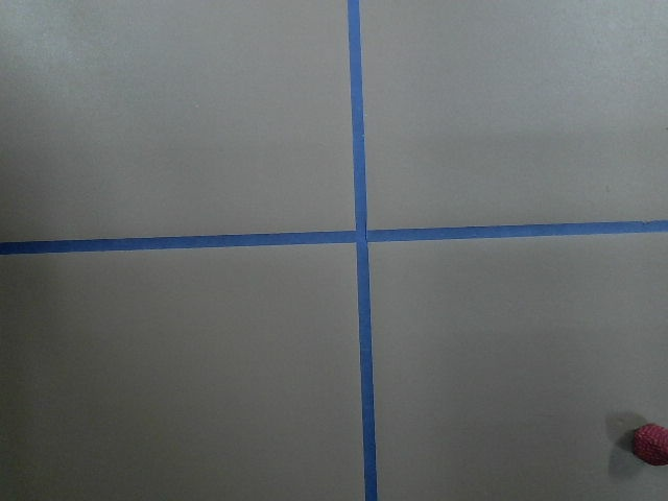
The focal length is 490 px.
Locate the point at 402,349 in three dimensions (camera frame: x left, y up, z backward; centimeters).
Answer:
(-5.6, -7.9, -40.0)

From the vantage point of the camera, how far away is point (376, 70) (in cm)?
40.6

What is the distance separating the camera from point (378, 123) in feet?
1.329

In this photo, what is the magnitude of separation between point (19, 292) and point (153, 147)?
165 mm

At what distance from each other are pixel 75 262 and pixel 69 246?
0.014m

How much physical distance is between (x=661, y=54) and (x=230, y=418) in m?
0.470

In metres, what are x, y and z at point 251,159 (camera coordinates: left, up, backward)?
(0.070, 0.079, -0.405)

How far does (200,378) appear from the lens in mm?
401

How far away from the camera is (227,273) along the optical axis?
40.3 cm

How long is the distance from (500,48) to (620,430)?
331 mm

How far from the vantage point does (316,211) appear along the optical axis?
40.3 centimetres

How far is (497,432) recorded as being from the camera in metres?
0.398

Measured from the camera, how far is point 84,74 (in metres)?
0.408

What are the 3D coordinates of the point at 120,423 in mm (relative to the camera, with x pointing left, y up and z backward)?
(177, -140, -400)

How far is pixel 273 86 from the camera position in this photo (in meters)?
0.406

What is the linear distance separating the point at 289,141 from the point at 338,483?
0.285m

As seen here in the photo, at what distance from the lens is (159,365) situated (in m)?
0.401

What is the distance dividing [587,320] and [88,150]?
17.24 inches
